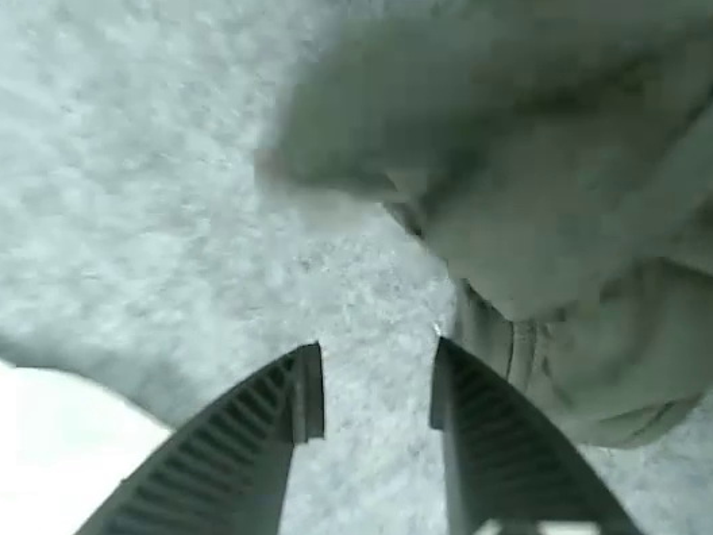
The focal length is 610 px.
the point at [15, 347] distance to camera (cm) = 22.9
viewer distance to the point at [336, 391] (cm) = 21.9
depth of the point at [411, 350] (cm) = 21.1
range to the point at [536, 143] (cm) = 18.3
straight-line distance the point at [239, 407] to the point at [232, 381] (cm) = 11.4
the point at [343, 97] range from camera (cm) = 19.0
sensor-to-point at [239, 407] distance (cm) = 11.1
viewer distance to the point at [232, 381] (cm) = 22.1
